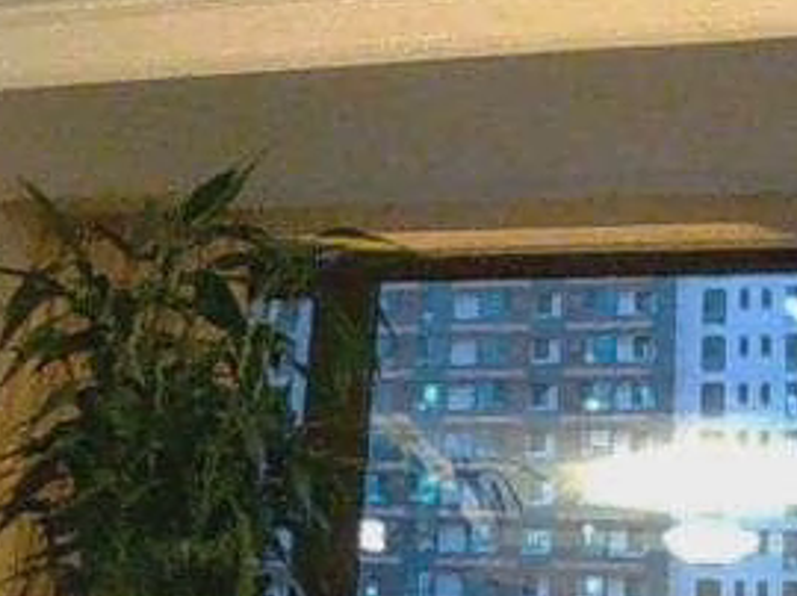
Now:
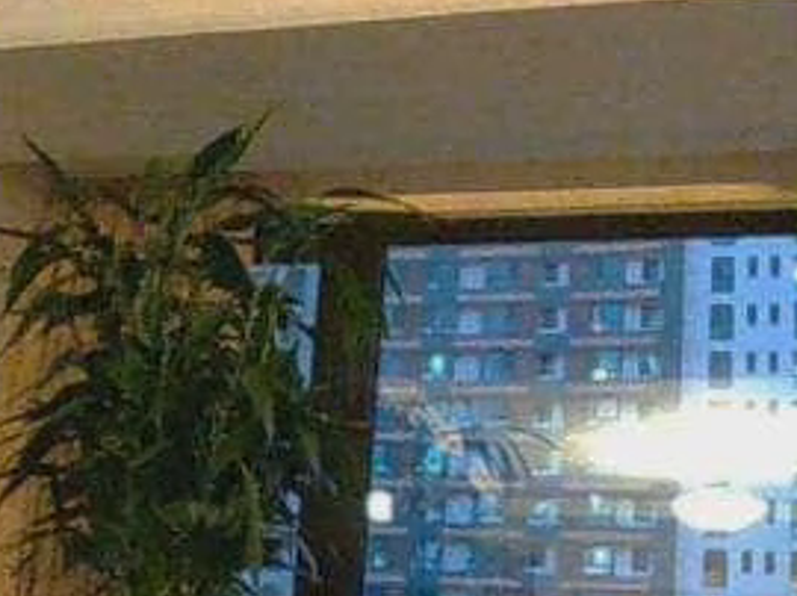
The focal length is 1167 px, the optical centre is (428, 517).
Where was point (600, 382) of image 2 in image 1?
[593, 412]
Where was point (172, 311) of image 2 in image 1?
[166, 348]
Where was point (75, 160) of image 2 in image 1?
[71, 199]
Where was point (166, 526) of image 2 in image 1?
[158, 562]
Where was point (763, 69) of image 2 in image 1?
[752, 111]
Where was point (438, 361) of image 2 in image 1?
[431, 391]
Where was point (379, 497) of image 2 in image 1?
[371, 527]
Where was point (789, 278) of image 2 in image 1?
[780, 311]
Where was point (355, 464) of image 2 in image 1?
[347, 501]
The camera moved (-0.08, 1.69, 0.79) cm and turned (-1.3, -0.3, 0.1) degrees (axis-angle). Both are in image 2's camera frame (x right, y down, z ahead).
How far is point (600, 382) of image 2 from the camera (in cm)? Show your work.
Match in image 1: (593, 412)
Lens distortion: small
Without the rotation = (593, 412) rotated by (1.3, 0.3, -0.1) degrees = (599, 385)
Disparity in y = 385 - 382 = 3 px, too small to triangulate
Depth by eye ≈ 297.2 cm
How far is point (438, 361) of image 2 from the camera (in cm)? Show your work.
Match in image 1: (431, 391)
Lens distortion: small
Without the rotation = (431, 391) rotated by (1.3, 0.3, -0.1) degrees = (437, 364)
Disparity in y = 364 - 361 = 3 px, too small to triangulate
Depth by eye ≈ 306.2 cm
